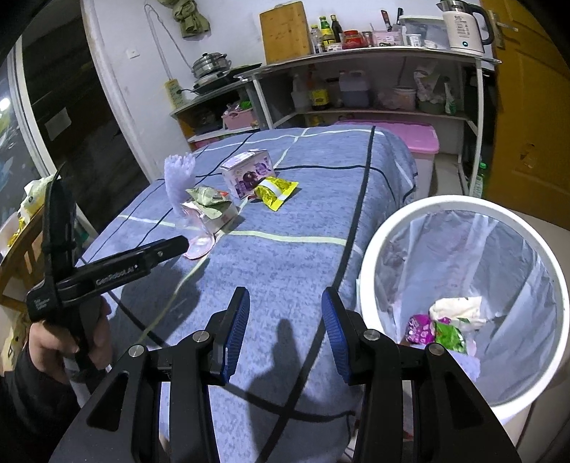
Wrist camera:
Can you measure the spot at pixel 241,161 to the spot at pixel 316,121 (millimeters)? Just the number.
1152
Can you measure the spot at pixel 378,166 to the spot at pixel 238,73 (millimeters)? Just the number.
1094
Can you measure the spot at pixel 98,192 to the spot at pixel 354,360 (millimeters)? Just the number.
3488
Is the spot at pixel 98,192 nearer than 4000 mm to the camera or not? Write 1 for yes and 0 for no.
1
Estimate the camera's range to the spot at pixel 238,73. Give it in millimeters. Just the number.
980
